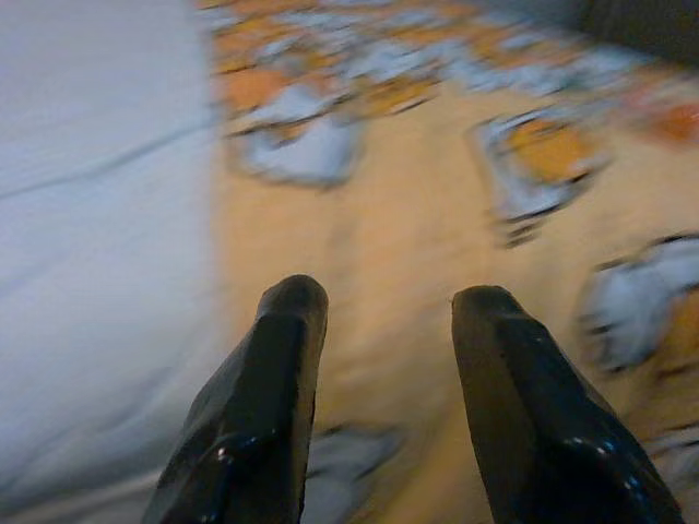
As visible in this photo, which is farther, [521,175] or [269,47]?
[269,47]

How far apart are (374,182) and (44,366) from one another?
0.275 m

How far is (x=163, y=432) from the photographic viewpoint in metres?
0.275

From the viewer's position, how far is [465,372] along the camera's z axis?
0.094 meters

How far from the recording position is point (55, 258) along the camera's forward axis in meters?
0.318

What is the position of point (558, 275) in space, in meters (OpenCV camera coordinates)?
(0.162, 0.008, 0.349)

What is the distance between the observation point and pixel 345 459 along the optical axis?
34.2 centimetres

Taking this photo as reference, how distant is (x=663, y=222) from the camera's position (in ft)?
1.362

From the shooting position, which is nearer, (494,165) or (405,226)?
(405,226)

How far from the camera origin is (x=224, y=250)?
13.47 inches

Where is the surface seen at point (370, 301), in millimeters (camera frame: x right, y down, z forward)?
(13, 27, 321)

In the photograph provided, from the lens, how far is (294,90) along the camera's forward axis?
55.0 centimetres

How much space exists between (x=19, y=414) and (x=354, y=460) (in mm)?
222

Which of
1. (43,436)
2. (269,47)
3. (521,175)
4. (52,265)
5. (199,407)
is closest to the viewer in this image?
(199,407)

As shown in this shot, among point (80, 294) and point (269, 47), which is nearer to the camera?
point (80, 294)

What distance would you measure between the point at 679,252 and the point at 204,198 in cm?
43.0

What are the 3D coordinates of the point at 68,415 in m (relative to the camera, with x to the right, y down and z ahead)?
(-0.167, 0.088, 0.261)

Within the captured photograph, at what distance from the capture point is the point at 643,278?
386 millimetres

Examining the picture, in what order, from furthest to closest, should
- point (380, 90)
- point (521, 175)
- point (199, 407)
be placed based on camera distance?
point (380, 90) > point (521, 175) > point (199, 407)

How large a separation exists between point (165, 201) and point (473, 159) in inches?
11.36

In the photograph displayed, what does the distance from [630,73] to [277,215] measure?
778 millimetres

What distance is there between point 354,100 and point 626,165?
1.005 feet

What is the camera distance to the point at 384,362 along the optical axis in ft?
1.019
